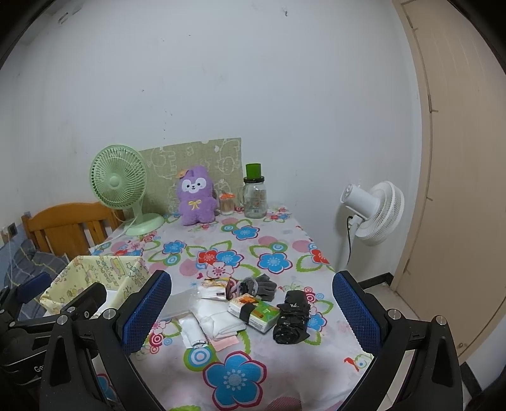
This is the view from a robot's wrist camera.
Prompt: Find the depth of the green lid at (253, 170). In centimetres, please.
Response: about 63.7 centimetres

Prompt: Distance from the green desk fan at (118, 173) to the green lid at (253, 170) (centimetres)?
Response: about 44.2 centimetres

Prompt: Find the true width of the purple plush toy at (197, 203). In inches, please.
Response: about 4.8 inches

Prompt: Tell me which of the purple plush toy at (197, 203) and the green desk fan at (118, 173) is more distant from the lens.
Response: the purple plush toy

